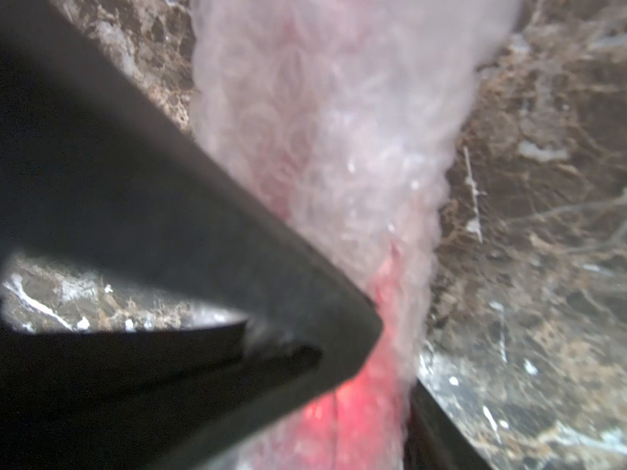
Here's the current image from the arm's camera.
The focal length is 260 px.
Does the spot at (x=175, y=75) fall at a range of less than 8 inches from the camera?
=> Yep
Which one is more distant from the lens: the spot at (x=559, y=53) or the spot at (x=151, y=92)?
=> spot at (x=151, y=92)
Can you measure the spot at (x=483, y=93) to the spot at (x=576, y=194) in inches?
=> 2
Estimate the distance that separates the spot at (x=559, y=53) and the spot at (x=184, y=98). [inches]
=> 6
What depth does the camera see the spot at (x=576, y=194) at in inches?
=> 4
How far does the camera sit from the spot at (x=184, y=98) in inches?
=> 5
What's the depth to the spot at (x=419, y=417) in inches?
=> 3
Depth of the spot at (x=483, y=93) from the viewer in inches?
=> 4
